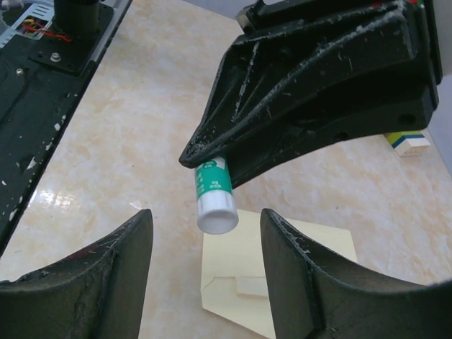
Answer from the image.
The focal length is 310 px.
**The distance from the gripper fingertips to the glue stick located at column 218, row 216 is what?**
Roughly 0.6 cm.

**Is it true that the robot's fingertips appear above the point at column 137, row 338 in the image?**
Yes.

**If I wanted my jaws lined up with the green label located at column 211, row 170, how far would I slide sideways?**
0.2 cm to the right.

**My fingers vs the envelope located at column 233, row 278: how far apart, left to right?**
2.4 cm to the right.

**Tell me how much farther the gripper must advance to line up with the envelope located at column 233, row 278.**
Roughly 5.6 cm.

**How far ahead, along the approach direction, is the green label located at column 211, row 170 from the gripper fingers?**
Roughly 2.5 cm.

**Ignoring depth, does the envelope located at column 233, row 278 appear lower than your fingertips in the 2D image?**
Yes.

